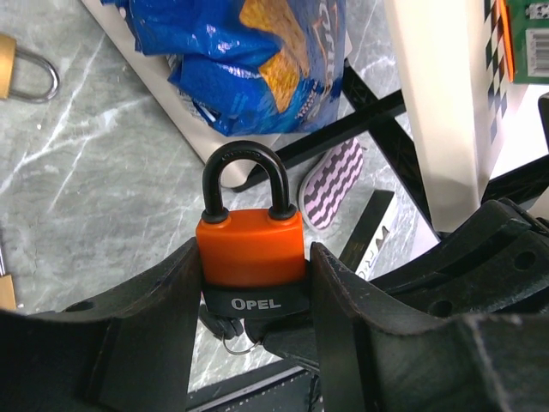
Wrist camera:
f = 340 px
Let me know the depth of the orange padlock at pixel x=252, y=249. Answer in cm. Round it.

13

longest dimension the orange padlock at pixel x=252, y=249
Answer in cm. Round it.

7

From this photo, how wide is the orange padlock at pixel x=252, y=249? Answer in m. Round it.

0.04

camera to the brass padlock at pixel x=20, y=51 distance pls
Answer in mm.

208

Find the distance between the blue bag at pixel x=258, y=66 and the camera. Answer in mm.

201

